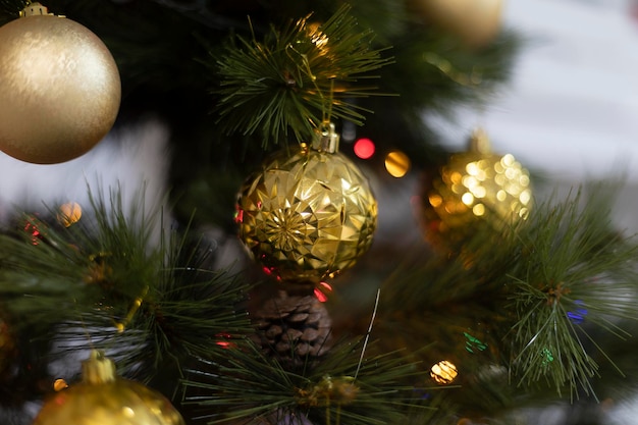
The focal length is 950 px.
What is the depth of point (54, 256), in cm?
39.9
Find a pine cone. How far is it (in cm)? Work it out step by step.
Position in the image: (294, 328)
Endpoints: (259, 310), (329, 348)
Apparent size = sqrt((329 - 259)**2 + (348 - 310)**2) = 80 px
Actual size ~ 4.0 cm
Depth = focal length * actual size / apparent size = 950 * 4.0 / 80 = 47.5 cm
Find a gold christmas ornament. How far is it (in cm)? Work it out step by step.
Position in the image: (308, 213)
Endpoints: (275, 274), (336, 134)
Apparent size = sqrt((336 - 275)**2 + (274 - 134)**2) = 153 px
Actual size ~ 7.6 cm
Depth = focal length * actual size / apparent size = 950 * 7.6 / 153 = 47.2 cm
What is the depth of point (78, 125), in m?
0.44
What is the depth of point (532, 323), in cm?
44.6
